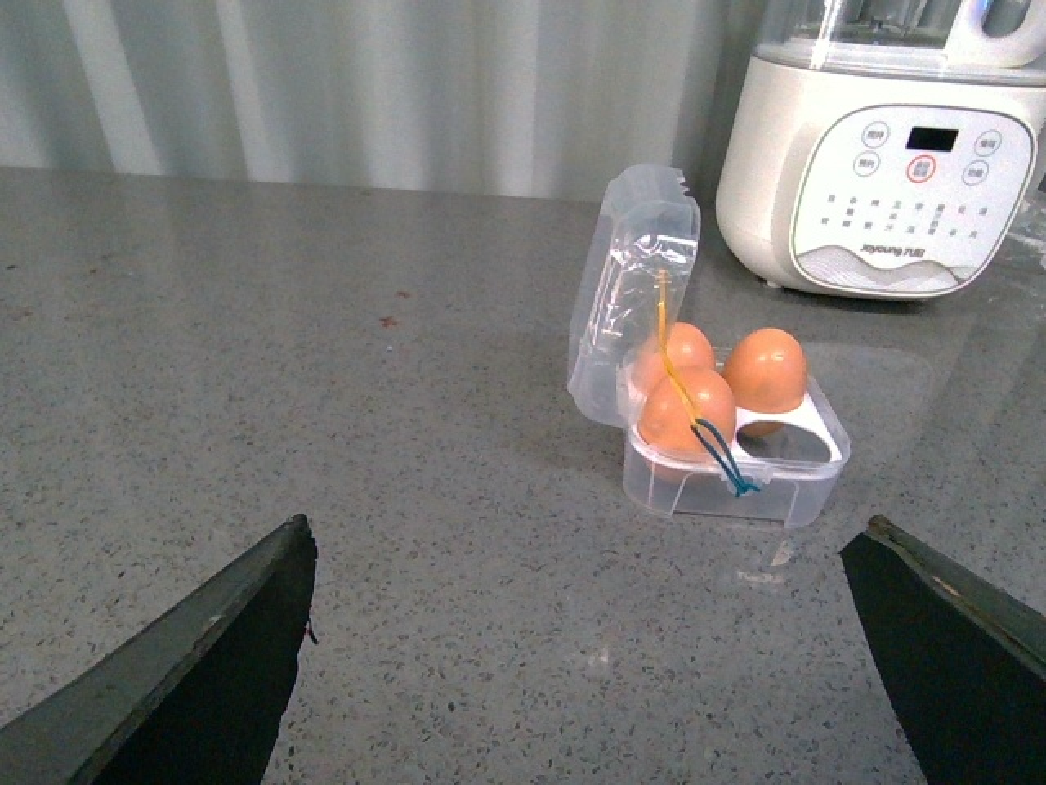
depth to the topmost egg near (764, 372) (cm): 30.9
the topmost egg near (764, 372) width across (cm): 3.8
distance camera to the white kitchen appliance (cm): 44.2
